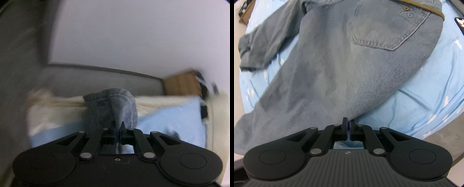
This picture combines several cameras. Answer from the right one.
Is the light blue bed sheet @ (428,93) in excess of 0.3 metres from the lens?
No.
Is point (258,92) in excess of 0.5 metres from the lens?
No.
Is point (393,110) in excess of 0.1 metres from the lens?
Yes.
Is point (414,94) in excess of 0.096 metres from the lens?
Yes.
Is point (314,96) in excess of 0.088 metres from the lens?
Yes.
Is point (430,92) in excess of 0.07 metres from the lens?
Yes.
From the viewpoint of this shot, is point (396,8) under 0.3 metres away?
Yes.
